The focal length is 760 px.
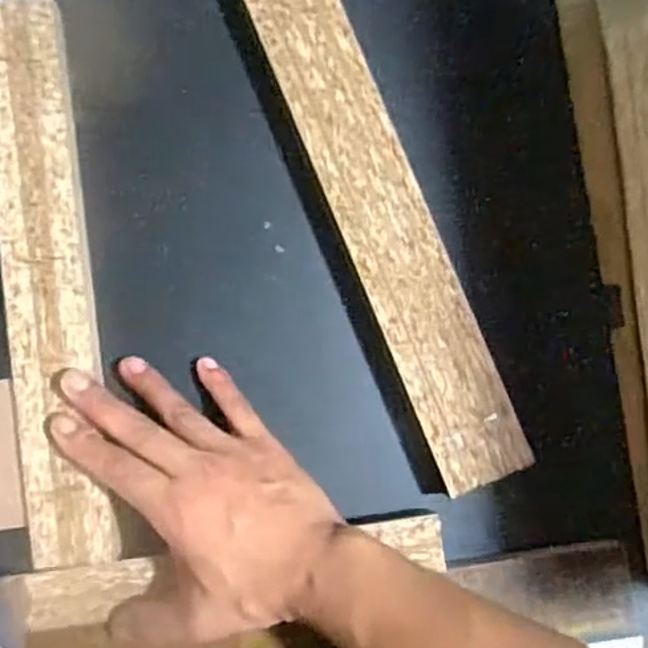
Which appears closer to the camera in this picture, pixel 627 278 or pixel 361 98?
pixel 361 98

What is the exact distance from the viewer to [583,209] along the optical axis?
0.457 m

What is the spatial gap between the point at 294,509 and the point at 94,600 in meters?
0.118

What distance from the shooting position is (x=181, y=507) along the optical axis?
0.365m

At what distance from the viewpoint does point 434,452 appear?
0.415m

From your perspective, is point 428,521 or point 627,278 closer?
point 428,521

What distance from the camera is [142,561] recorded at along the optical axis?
1.300 feet

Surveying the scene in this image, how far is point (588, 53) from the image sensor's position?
1.584ft

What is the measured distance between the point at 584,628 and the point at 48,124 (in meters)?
0.403

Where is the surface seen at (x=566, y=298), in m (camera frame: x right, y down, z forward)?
(0.146, -0.015, 0.466)

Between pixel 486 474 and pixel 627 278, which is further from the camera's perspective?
pixel 627 278

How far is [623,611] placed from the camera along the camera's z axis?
0.420 m

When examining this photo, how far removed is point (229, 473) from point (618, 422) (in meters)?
0.230

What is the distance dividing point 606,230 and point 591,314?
0.061 m

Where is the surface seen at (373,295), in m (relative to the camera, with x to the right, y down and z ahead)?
(0.027, -0.015, 0.418)

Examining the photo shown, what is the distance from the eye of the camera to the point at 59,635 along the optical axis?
39.4 cm

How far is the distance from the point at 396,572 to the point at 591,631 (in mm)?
141

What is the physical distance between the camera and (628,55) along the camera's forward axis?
0.455 metres

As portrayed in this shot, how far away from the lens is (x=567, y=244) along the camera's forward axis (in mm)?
463

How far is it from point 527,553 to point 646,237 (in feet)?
0.637

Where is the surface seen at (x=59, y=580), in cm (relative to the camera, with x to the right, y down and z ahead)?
(-14.0, 13.6, 39.1)
